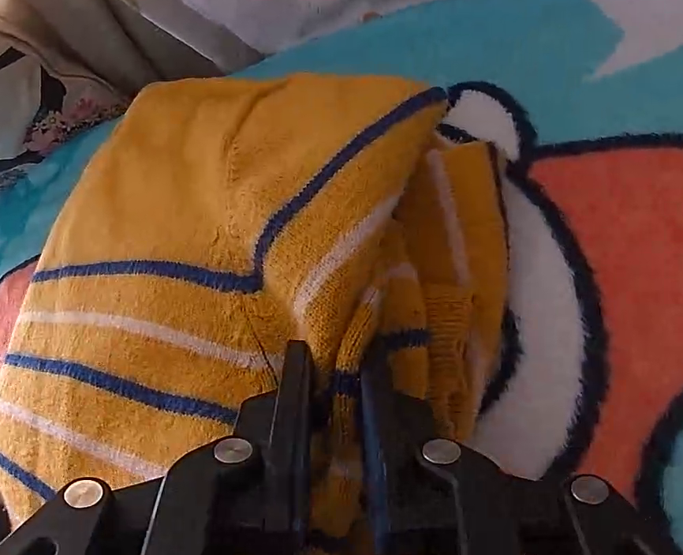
[INFO] 3D distance between the spot at pixel (380, 226) and the sweater at pixel (178, 238): 74 millimeters
[INFO] the sweater at pixel (178, 238) z-depth: 158 millimeters
[INFO] farther one between the spot at pixel (395, 171) and the spot at pixel (304, 394): the spot at pixel (395, 171)
[INFO] Distance (the spot at pixel (596, 467), the spot at pixel (78, 441)): 158 millimeters
[INFO] the spot at pixel (78, 441) z-depth: 133 millimeters
[INFO] the spot at pixel (1, 46) or the spot at pixel (283, 316) in front: the spot at pixel (283, 316)
[INFO] sensor-to-spot at pixel (596, 467) distance: 121 millimeters
